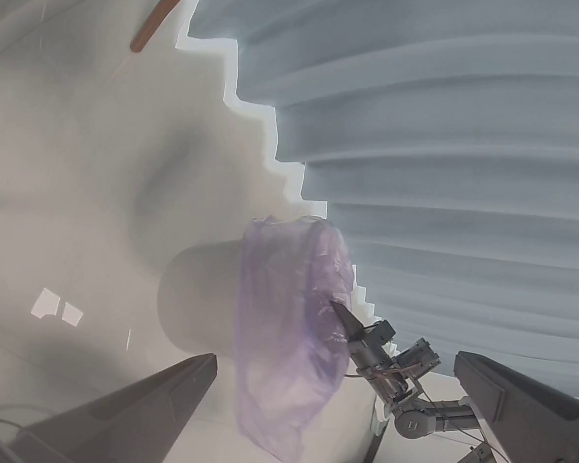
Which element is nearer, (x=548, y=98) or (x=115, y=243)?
(x=548, y=98)

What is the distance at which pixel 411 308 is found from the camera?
3.735ft

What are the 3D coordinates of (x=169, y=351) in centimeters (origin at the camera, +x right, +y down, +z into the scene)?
(-29.3, 28.1, 56.1)

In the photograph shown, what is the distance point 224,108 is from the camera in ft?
2.076

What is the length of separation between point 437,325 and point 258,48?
54.78 inches

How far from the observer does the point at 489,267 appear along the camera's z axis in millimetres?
691

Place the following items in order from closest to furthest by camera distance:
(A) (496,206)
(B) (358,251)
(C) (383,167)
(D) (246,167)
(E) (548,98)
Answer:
(E) (548,98), (A) (496,206), (C) (383,167), (D) (246,167), (B) (358,251)

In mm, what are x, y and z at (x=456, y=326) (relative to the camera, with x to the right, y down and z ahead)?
(817, 480, 1056)

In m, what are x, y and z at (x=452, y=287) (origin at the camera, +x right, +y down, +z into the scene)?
(0.619, 0.219, 0.843)

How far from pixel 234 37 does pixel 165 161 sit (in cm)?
32.3

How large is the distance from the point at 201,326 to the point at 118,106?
1.764 ft

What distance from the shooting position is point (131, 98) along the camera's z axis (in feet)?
1.480

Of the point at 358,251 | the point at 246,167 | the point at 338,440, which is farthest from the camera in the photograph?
the point at 338,440

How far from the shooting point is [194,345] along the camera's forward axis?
0.617 m

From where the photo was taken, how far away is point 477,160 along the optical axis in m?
0.451

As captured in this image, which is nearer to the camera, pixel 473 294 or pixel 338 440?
pixel 473 294

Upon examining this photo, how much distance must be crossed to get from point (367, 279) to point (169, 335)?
0.860 meters

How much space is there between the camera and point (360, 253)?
0.992 metres

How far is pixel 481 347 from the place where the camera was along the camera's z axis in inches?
43.27

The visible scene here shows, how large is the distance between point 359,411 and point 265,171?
5.599 feet

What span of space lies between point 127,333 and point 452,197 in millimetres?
768

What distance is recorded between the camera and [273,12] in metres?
0.413

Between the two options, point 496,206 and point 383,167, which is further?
point 383,167
